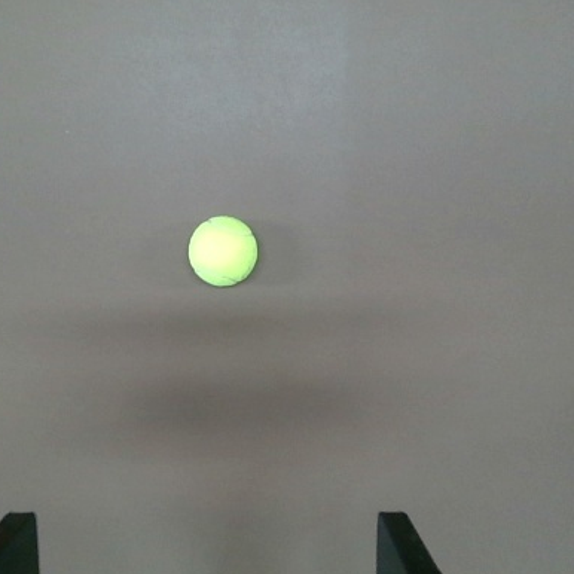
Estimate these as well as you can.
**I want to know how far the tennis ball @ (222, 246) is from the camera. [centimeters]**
53.1 centimetres from the camera.

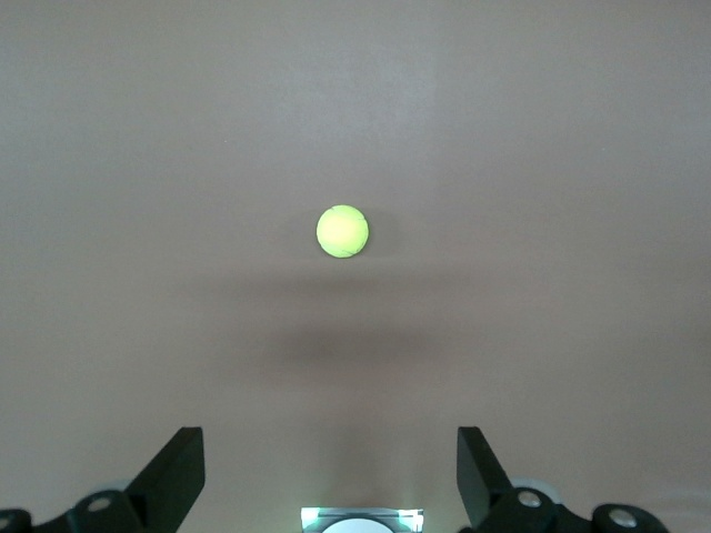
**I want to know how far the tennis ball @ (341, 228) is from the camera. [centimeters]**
52.8 centimetres from the camera.

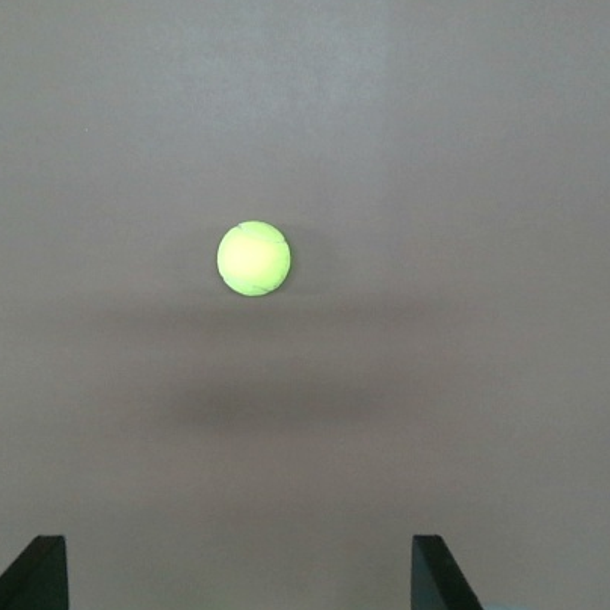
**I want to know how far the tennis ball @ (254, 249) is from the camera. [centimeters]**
51.0 centimetres from the camera.

